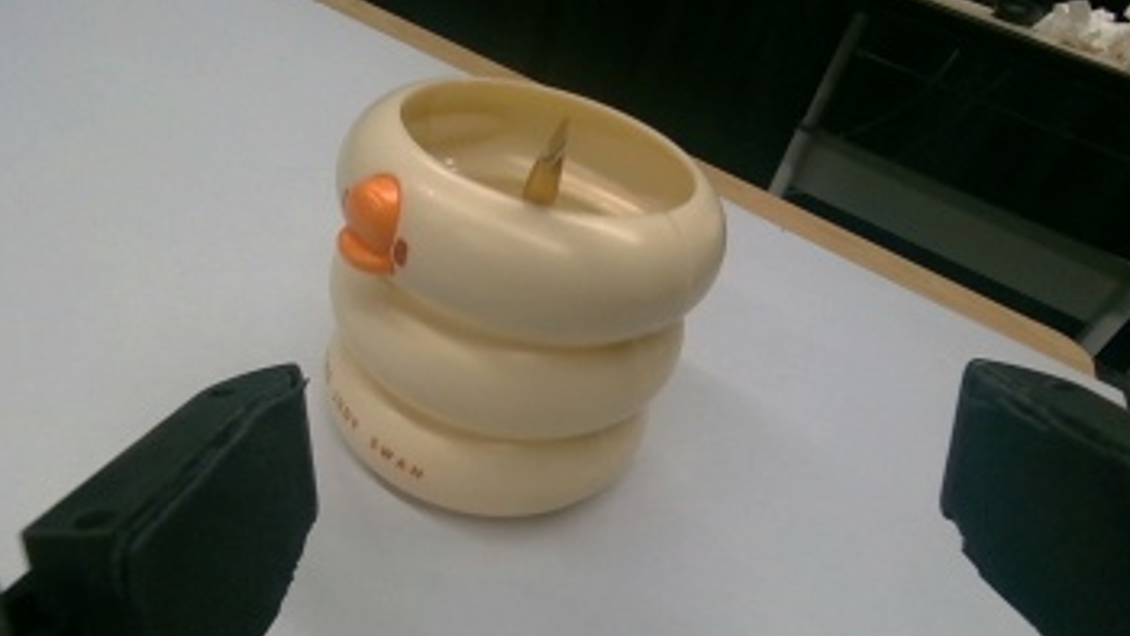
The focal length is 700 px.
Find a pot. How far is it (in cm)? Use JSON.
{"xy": [531, 311], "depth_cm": 15.6}
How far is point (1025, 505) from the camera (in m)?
0.077
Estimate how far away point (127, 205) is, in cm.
28.1
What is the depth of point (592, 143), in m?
0.223
